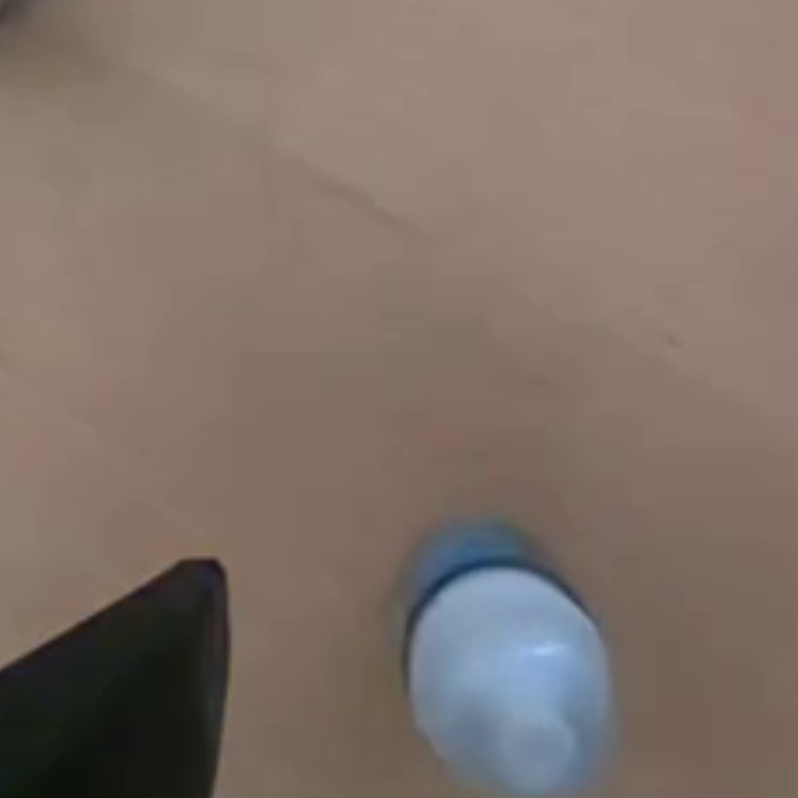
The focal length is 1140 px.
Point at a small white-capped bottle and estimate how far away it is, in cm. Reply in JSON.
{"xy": [505, 659], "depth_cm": 9.4}
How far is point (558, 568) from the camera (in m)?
0.13
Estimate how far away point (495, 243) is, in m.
0.13
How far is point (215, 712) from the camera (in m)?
0.10
